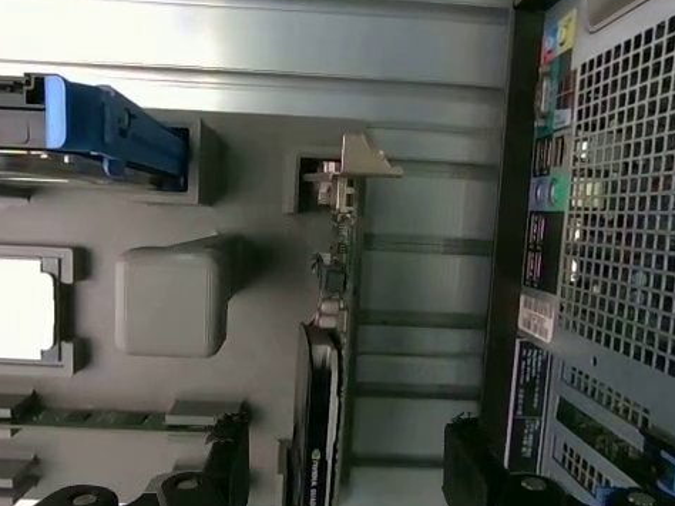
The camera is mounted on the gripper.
How wide must the gripper open to fit around the raised grey block seen at <167, 301>? [millimeters] Format: JSON

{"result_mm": 30}

the raised grey block seen at <167, 301> or the gpu seen at <319, 419> nearer to camera
Format: JSON

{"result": "raised grey block"}

